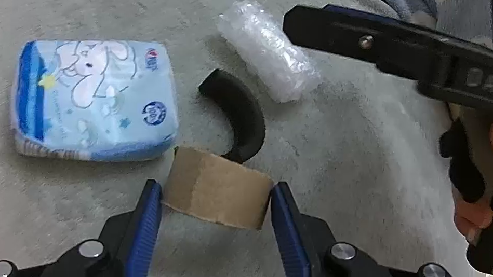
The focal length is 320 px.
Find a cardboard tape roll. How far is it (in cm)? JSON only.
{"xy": [208, 187], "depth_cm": 10.1}
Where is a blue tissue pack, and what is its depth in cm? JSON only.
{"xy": [95, 98], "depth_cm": 13.3}
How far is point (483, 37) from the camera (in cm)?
23.0
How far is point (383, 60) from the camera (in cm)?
10.9
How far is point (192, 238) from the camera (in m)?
0.138
